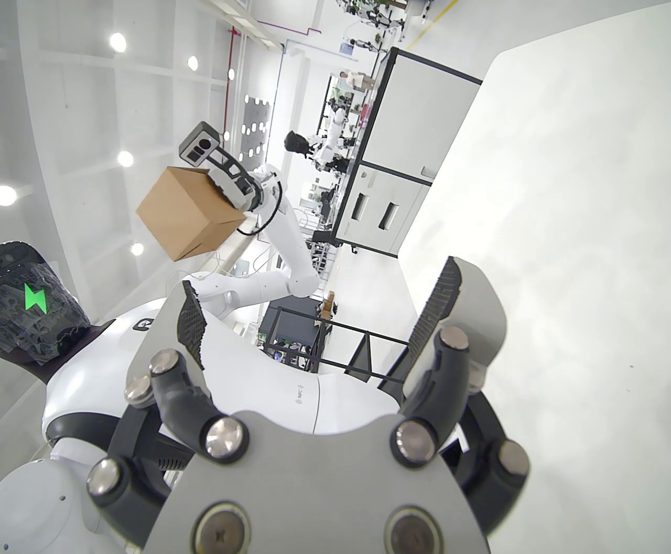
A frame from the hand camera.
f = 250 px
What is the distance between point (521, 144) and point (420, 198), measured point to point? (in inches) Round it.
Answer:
approximately 25 inches
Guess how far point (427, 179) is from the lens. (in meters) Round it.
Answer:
approximately 0.99 meters
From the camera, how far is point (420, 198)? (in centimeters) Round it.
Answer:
approximately 104 centimeters
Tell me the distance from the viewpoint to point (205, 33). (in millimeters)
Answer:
approximately 4660 millimeters
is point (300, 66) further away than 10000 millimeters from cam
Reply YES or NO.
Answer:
NO
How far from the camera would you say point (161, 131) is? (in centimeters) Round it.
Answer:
approximately 450 centimeters
